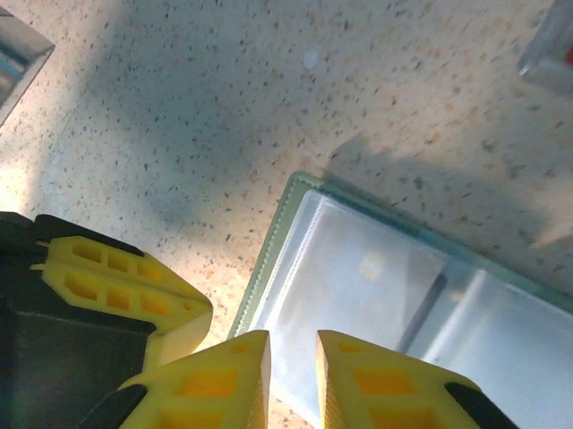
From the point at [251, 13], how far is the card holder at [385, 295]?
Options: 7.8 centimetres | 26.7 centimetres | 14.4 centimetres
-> 14.4 centimetres
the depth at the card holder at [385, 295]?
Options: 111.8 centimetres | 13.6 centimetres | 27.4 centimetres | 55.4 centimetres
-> 13.6 centimetres
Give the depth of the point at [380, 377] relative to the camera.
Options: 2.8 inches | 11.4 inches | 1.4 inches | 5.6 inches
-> 2.8 inches
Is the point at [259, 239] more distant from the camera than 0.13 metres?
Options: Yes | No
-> Yes
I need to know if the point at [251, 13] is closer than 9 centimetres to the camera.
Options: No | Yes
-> No
